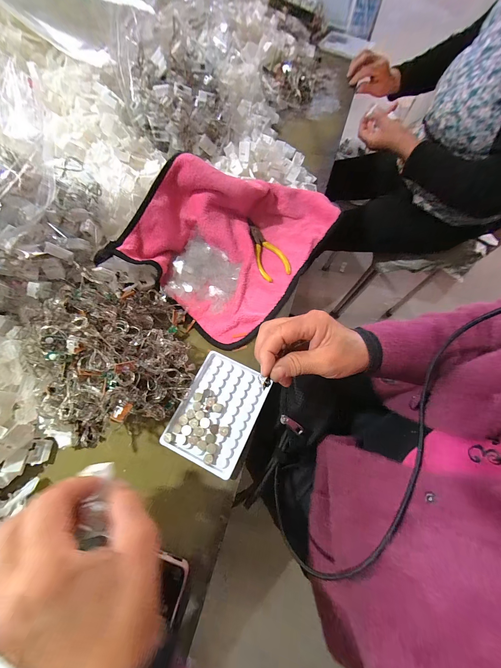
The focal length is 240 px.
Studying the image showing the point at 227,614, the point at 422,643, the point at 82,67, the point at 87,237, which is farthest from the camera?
the point at 227,614

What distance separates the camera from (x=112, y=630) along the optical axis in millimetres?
138

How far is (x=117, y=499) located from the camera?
7.34 inches

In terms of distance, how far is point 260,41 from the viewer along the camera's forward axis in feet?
1.721

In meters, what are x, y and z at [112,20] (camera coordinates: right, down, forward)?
(-0.198, -0.451, 0.347)

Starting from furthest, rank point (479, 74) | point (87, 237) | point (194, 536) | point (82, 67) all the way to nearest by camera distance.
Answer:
point (479, 74)
point (82, 67)
point (87, 237)
point (194, 536)

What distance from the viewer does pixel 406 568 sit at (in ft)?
0.616

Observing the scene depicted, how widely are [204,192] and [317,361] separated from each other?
29.6cm

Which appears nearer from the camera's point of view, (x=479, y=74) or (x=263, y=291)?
(x=263, y=291)

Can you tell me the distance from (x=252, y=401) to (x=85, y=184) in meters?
0.384

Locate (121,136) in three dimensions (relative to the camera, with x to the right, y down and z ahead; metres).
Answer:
(-0.198, -0.303, 0.370)

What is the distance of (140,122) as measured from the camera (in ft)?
1.315

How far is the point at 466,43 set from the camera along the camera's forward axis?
0.591 metres

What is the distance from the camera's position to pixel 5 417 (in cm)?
26.9

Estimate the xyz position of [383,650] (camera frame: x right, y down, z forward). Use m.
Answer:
(0.092, 0.220, 0.168)

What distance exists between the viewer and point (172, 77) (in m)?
0.372

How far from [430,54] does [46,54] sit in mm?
862

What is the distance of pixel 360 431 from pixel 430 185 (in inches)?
23.98

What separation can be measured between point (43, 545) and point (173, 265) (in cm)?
32.7

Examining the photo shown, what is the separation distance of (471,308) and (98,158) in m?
0.573

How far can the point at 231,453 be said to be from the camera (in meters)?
0.291

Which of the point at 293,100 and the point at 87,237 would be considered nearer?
the point at 87,237
